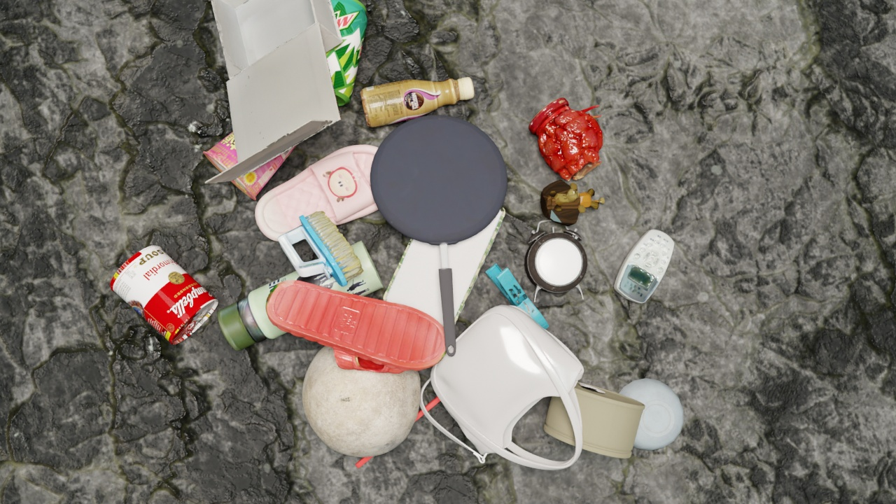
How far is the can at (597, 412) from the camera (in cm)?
90.1
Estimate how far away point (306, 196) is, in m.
0.92
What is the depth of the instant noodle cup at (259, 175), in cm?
93.1
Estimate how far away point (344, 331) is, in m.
0.84
